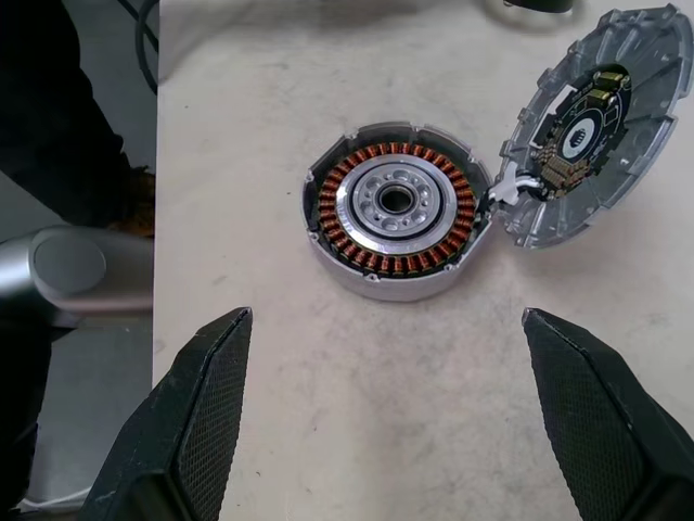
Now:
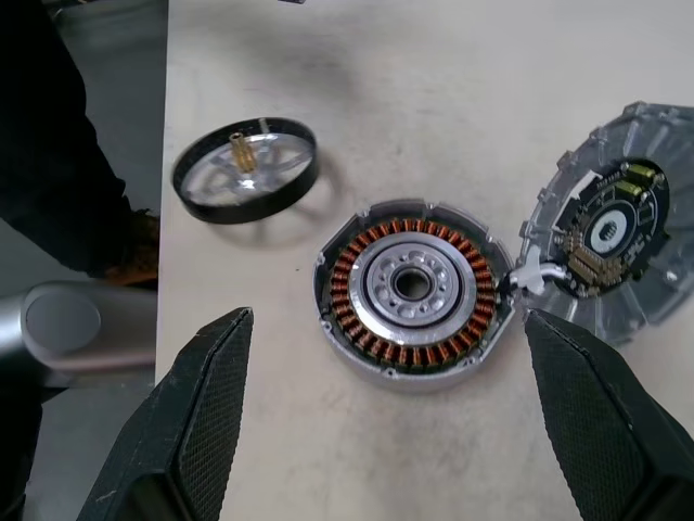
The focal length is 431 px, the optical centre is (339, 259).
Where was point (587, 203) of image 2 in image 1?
[562, 116]
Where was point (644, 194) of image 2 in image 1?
[611, 98]
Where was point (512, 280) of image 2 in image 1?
[490, 196]
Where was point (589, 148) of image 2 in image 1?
[567, 63]
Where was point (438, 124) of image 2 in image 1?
[429, 57]
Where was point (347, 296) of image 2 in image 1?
[334, 212]
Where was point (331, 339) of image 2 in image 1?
[318, 247]
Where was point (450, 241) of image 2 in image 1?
[434, 163]
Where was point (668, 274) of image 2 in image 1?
[622, 160]
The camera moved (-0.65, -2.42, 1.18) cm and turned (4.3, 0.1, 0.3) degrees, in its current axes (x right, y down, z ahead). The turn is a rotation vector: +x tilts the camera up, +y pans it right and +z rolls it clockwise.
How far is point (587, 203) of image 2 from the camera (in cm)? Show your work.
Same point in image 1: (562, 116)
Lens distortion: small
With the camera's turn undone = (562, 116) rotated by (-4.3, -0.1, -0.3) degrees = (556, 150)
Parallax in y = 150 - 203 = -53 px
Pixels from centre = 150 - 259 = -109 px
Depth = (focal length * move down - pixels from centre * move ahead) / parallax = (431 * (-2.42) - (-109) * 1.18) / (-53) = (-1043.02 - (-128.62)) / (-53) = -914.4 / (-53) = 17.3 cm
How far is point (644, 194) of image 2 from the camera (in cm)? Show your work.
Same point in image 1: (611, 98)
Lens distortion: small
With the camera's turn undone = (611, 98) rotated by (-4.3, -0.1, -0.3) degrees = (603, 133)
Parallax in y = 133 - 194 = -61 px
Pixels from centre = 133 - 259 = -126 px
Depth = (focal length * move down - pixels from centre * move ahead) / parallax = (431 * (-2.42) - (-126) * 1.18) / (-61) = (-1043.02 - (-148.68)) / (-61) = -894.34 / (-61) = 14.7 cm
